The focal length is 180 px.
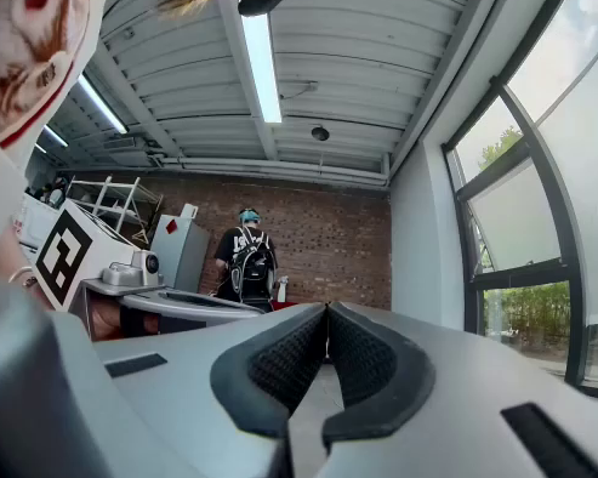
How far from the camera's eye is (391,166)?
86.89 inches

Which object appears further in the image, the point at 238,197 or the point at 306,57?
the point at 238,197

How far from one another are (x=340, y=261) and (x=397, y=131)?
1.81m

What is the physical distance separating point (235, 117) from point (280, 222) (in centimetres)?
147.2

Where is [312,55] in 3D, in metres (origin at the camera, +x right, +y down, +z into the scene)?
(0.045, -1.585, 1.131)

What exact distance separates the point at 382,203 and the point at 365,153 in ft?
2.57

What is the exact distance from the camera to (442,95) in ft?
3.28

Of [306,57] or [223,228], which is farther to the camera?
[223,228]

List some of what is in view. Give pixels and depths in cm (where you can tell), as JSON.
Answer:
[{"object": "brick wall", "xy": [322, 245], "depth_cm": 241.5}, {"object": "backpack", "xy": [249, 257]}]

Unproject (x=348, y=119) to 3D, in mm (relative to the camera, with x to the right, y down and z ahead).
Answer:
(539, -1375, 1780)

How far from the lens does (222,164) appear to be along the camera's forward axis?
2.48m

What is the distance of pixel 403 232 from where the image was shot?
79.00 inches

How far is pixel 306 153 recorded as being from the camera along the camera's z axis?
251.8cm

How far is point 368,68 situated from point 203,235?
2578 millimetres

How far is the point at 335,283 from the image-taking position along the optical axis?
2.29m

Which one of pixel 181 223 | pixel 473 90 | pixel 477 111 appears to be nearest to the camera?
pixel 473 90

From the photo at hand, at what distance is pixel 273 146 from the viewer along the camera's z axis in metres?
2.27

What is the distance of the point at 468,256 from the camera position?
115.7 centimetres
